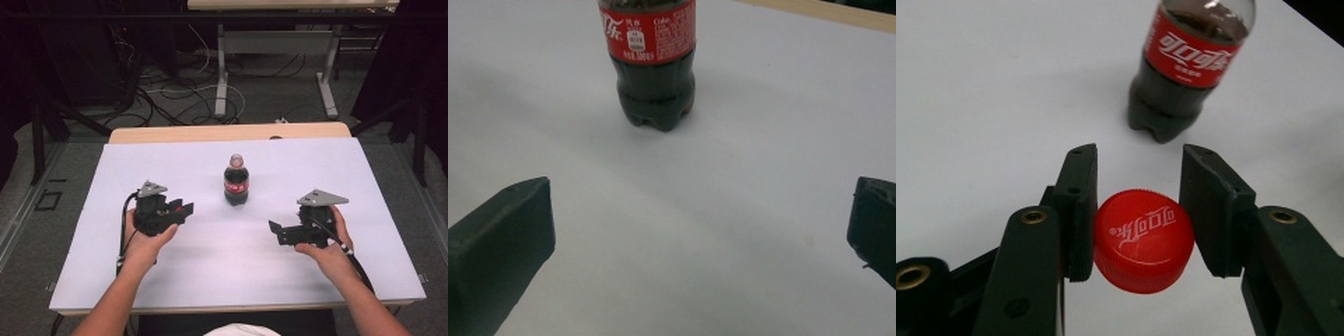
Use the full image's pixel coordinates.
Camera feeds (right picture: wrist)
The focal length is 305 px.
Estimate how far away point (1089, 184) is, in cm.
8.7
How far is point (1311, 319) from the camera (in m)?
0.049
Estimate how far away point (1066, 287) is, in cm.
17.5
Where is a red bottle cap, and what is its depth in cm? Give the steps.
Position in the image: (1143, 241)
Edges: (1143, 189), (1143, 293)
Span in the image = 293 − 189 = 104 px
True span ≈ 3.1 cm
Depth = focal length × true span ÷ span in the image = 305 × 3.1 ÷ 104 = 9.1 cm
